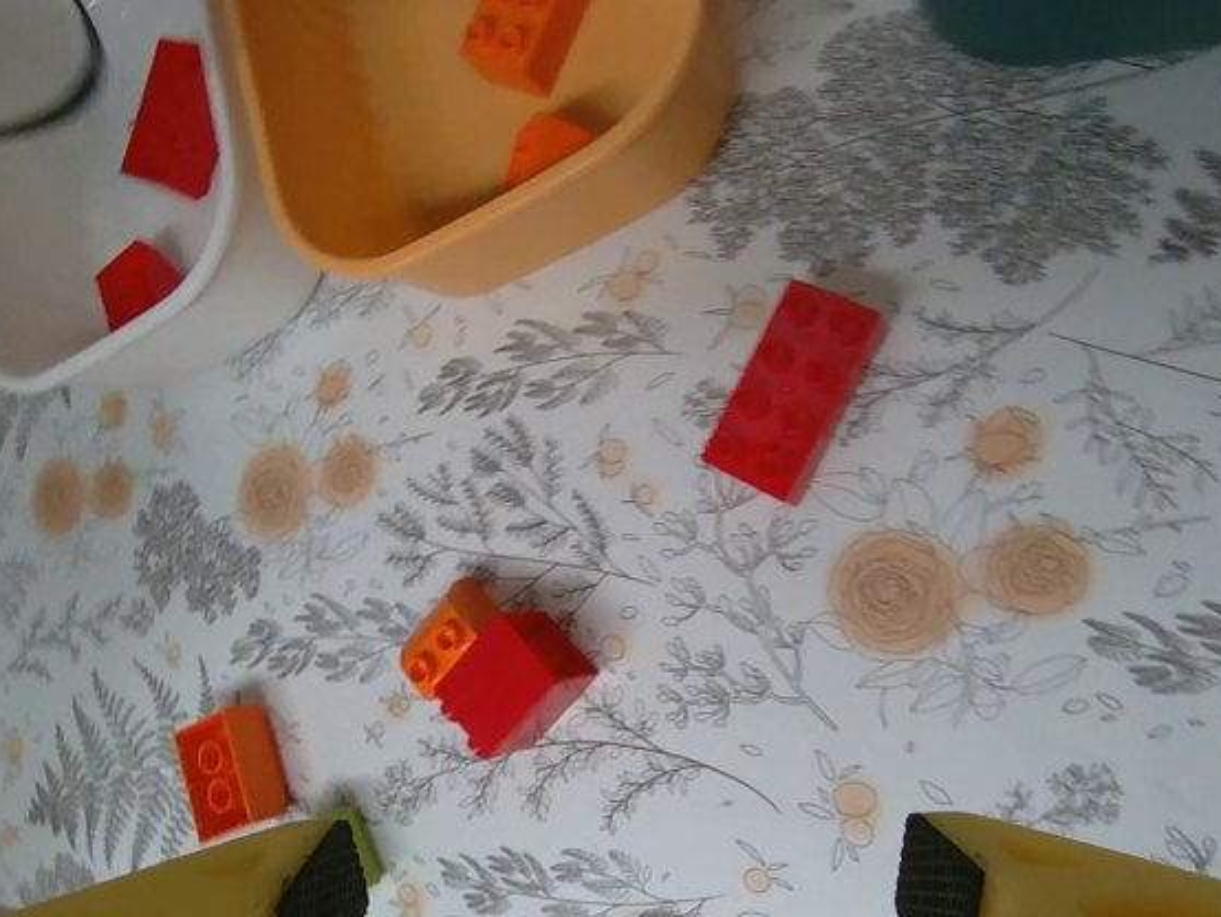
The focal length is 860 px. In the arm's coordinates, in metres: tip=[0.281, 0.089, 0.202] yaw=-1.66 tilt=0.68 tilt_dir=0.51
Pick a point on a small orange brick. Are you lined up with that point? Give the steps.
Small orange brick: at (448, 642)
Where the gripper would land if it went straight down: (882, 702)
Gap right in the picture ≈ -0.139 m
Gap up in the picture ≈ 0.021 m
Picture right, in the arm's axes = (cos(yaw), sin(yaw)) = (cos(-1.66), sin(-1.66)) = (-0.089, -0.996)
Picture up, in the arm's axes = (-sin(yaw), cos(yaw)) = (0.996, -0.089)
Move = gap right · picture right + gap up · picture up = -0.139 · (-0.089, -0.996) + 0.021 · (0.996, -0.089) = (0.033, 0.137) m
Goal = tip + move = (0.281, 0.089) + (0.033, 0.137) = (0.314, 0.226) m
Distance to move = √(0.033² + 0.137²) = 0.141 m
Lined up (within 0.02 m)? 0.141 ≥ 0.02, so no
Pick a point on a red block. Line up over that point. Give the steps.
Red block: at (521, 686)
Where the gripper would land if it went straight down: (882, 702)
Gap right in the picture ≈ -0.109 m
Gap up in the picture ≈ 0.006 m
Picture right, in the arm's axes = (cos(yaw), sin(yaw)) = (cos(-1.66), sin(-1.66)) = (-0.089, -0.996)
Picture up, in the arm's axes = (-sin(yaw), cos(yaw)) = (0.996, -0.089)
Move = gap right · picture right + gap up · picture up = -0.109 · (-0.089, -0.996) + 0.006 · (0.996, -0.089) = (0.016, 0.108) m
Goal = tip + move = (0.281, 0.089) + (0.016, 0.108) = (0.297, 0.197) m
Distance to move = √(0.016² + 0.108²) = 0.109 m
Already lined up (within 0.02 m)? 0.109 ≥ 0.02, so no
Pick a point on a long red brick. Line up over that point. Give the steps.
Long red brick: at (794, 384)
Where the gripper would land if it went straight down: (882, 702)
Gap right in the picture ≈ -0.018 m
Gap up in the picture ≈ 0.098 m
Picture right, in the arm's axes = (cos(yaw), sin(yaw)) = (cos(-1.66), sin(-1.66)) = (-0.089, -0.996)
Picture up, in the arm's axes = (-sin(yaw), cos(yaw)) = (0.996, -0.089)
Move = gap right · picture right + gap up · picture up = -0.018 · (-0.089, -0.996) + 0.098 · (0.996, -0.089) = (0.099, 0.009) m
Goal = tip + move = (0.281, 0.089) + (0.099, 0.009) = (0.380, 0.098) m
Distance to move = √(0.099² + 0.009²) = 0.099 m
Already lined up (within 0.02 m)? 0.099 ≥ 0.02, so no
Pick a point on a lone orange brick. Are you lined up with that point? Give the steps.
Lone orange brick: at (232, 772)
Where the gripper would land if it went straight down: (882, 702)
Gap right in the picture ≈ -0.255 m
Gap up in the picture ≈ -0.032 m
Picture right, in the arm's axes = (cos(yaw), sin(yaw)) = (cos(-1.66), sin(-1.66)) = (-0.089, -0.996)
Picture up, in the arm's axes = (-sin(yaw), cos(yaw)) = (0.996, -0.089)
Move = gap right · picture right + gap up · picture up = -0.255 · (-0.089, -0.996) + (-0.032) · (0.996, -0.089) = (-0.009, 0.257) m
Goal = tip + move = (0.281, 0.089) + (-0.009, 0.257) = (0.272, 0.346) m
Distance to move = √((-0.009)² + 0.257²) = 0.257 m
Lined up (within 0.02 m)? 0.257 ≥ 0.02, so no
